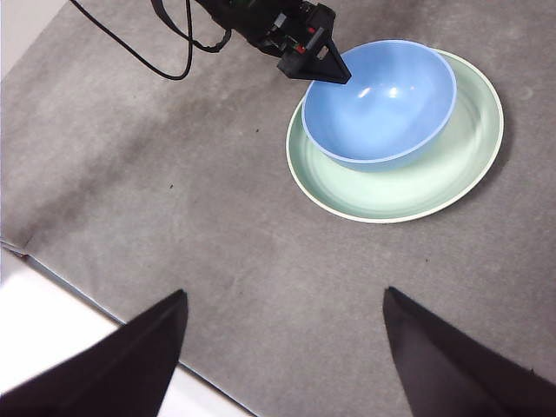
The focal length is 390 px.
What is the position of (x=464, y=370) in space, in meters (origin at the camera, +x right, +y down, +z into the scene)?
(0.035, 0.032, 0.077)

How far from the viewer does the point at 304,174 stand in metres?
0.395

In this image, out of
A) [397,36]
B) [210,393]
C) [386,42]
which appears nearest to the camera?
[210,393]

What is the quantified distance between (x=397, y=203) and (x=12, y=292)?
463 millimetres

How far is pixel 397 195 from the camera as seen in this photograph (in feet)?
1.200

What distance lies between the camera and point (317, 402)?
1.042 ft

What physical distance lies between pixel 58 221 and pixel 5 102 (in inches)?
12.66

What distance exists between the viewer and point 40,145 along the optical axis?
58.6 cm

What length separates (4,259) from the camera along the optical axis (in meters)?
0.506

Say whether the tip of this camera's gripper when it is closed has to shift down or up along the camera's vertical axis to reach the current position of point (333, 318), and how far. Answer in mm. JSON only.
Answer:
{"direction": "down", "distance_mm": 67}

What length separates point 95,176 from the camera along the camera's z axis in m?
0.517

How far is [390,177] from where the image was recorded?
1.233ft

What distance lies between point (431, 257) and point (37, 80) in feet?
2.253

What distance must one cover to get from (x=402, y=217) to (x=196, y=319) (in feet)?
0.714

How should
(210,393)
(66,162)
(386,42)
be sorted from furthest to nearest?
(66,162), (386,42), (210,393)

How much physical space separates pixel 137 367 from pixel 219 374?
0.290 m

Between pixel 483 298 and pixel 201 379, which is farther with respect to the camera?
pixel 201 379

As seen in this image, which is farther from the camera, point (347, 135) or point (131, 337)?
point (347, 135)

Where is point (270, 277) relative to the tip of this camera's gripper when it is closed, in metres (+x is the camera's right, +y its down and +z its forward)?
(-0.015, 0.038, 0.254)

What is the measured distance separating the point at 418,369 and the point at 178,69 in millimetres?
545

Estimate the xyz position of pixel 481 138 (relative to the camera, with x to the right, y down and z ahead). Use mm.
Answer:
(177, -62, 354)

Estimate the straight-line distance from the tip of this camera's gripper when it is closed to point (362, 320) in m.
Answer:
0.229

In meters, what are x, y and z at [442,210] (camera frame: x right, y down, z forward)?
(0.140, 0.003, 0.348)

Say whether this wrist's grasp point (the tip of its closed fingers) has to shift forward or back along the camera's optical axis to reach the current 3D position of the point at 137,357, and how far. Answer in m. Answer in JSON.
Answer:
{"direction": "back", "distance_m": 0.034}

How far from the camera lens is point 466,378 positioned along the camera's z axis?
0.075m

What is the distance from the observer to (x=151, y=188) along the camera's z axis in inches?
18.76
